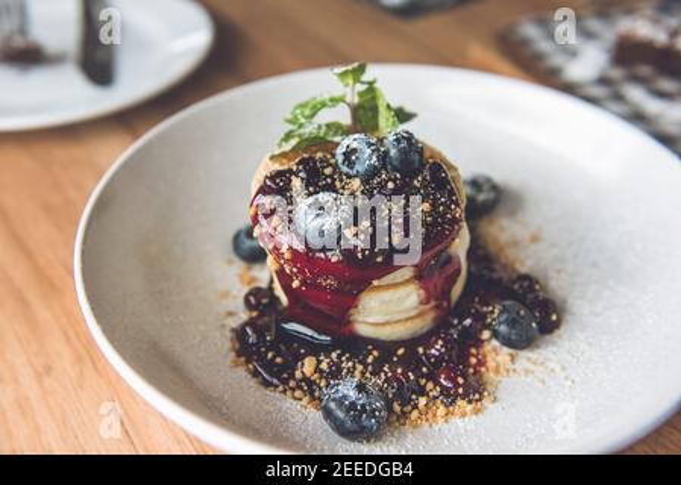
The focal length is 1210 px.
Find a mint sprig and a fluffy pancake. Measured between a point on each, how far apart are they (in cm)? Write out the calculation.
Mint sprig: at (358, 108), depth ~ 35.7 cm
Fluffy pancake: at (395, 288), depth ~ 34.6 cm
Gap across the image ~ 5.4 cm
Depth gap = 35.7 - 34.6 = 1.1 cm
Total distance = sqrt(gap across the image**2 + depth gap**2) = sqrt(5.4**2 + 1.1**2) = 5.5 cm
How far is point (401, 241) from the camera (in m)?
0.329
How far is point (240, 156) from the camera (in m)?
0.404
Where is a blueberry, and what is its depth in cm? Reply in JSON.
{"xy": [354, 409], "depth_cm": 30.9}
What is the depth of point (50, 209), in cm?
39.6
